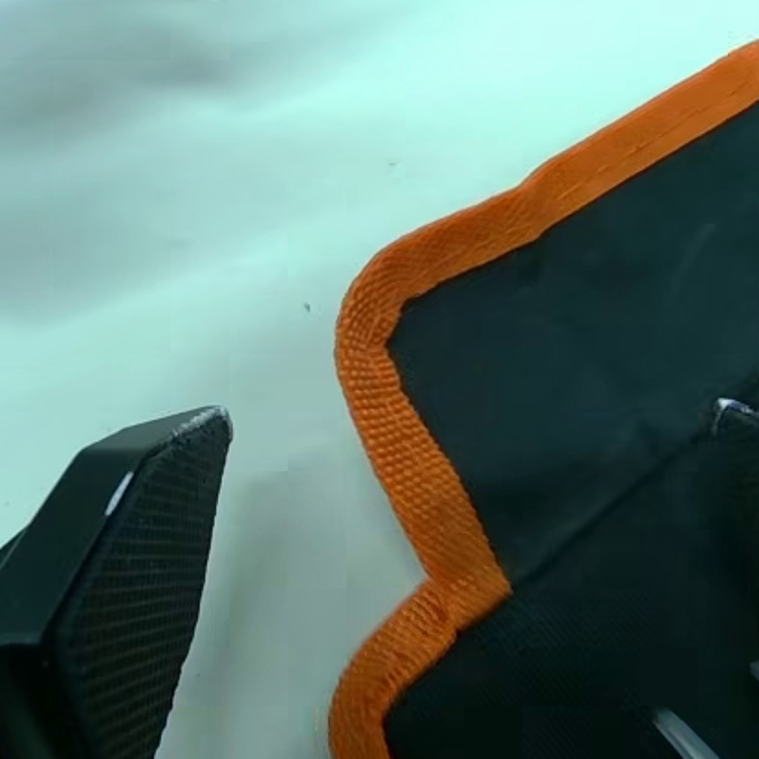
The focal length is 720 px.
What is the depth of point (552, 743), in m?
0.09
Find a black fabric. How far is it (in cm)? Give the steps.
Position in the image: (598, 338)
Endpoints: (582, 209), (731, 388)
Span in pixels = sqrt((731 - 582)**2 + (388 - 209)**2) = 233 px
Physical span ~ 4.2 cm
Distance = focal length * physical span / span in pixels = 720 * 4.2 / 233 = 13.0 cm
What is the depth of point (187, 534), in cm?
8.3
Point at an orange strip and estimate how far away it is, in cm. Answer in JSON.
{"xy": [464, 585], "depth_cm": 10.2}
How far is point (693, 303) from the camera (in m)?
0.13
